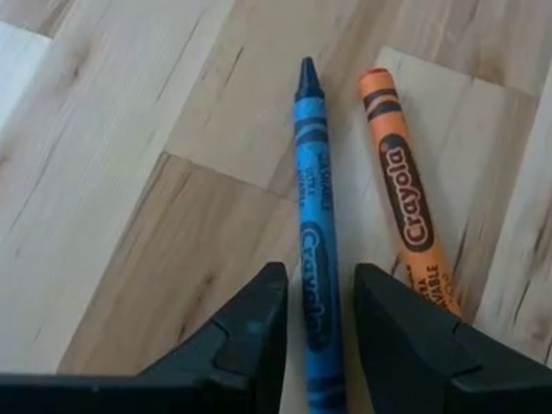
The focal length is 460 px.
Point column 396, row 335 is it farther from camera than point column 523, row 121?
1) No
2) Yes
1)
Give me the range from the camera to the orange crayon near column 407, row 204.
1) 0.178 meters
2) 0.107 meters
2)
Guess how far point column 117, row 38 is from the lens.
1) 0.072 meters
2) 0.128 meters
2)
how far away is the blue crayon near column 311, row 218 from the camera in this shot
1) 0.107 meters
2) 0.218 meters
1)
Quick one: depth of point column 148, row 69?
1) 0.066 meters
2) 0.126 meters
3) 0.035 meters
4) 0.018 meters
2)
